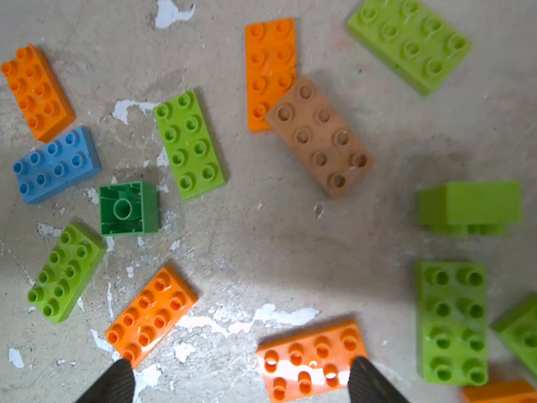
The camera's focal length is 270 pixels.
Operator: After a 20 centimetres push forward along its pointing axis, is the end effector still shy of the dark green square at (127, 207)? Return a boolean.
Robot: False
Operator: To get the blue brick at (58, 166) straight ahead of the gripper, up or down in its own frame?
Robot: Move the gripper up.
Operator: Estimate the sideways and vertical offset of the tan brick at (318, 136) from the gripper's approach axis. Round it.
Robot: Shift 4 centimetres right and 6 centimetres up.
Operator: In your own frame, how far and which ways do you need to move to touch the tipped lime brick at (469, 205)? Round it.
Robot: Right: 11 centimetres, up: 3 centimetres and forward: 6 centimetres.
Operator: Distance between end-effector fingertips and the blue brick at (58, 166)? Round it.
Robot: Around 19 centimetres.
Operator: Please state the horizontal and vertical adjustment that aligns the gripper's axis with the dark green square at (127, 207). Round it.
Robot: Left: 8 centimetres and up: 1 centimetre.
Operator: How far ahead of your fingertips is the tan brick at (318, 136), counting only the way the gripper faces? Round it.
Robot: Around 10 centimetres.
